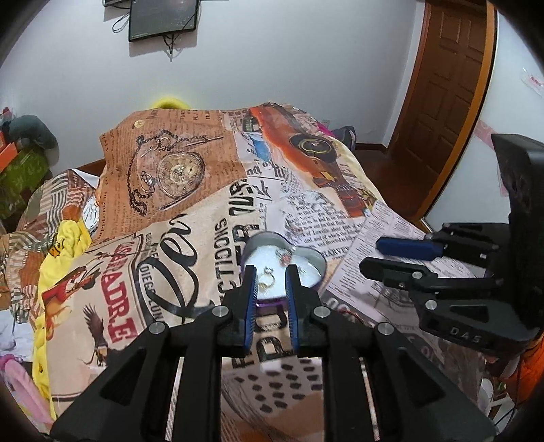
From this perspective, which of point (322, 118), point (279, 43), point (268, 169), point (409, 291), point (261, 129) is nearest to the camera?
point (409, 291)

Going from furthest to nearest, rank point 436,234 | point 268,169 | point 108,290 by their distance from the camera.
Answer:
point 268,169, point 108,290, point 436,234

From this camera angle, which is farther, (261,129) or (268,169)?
(261,129)

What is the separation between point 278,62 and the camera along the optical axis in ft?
3.662

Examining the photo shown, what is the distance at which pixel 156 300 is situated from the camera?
0.214 metres

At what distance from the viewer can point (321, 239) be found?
1.005 feet

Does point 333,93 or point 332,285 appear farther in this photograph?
point 333,93

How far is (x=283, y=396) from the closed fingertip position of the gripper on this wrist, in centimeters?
12.6

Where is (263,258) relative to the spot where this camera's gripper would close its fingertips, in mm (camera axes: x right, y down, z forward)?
(-11, 13, 120)

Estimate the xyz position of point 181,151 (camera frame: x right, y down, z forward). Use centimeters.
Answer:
(-24.1, -17.8, 49.8)

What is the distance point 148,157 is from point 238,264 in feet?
1.274

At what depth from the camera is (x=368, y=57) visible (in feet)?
3.968

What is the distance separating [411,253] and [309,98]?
1583 millimetres

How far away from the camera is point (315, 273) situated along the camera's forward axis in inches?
9.06

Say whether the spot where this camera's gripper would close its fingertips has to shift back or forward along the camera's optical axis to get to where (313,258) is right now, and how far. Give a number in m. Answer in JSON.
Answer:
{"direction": "forward", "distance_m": 0.116}

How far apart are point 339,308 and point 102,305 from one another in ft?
0.986

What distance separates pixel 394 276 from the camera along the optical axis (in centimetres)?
12.2

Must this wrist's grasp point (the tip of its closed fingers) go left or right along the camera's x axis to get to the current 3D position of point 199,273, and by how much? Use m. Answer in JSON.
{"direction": "left", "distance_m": 0.097}

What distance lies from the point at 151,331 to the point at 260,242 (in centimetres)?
20.6

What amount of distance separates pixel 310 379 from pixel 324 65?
1.706 m

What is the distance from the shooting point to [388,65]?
50.92 inches

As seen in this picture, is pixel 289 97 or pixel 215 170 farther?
pixel 289 97

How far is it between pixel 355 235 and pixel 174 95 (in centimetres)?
131.1

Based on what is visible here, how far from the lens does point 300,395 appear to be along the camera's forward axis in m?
0.139

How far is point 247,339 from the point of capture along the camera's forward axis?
0.229ft

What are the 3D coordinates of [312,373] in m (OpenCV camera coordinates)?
(0.039, 0.149, 0.159)

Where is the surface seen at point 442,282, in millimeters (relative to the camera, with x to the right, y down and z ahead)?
(102, 38, 90)
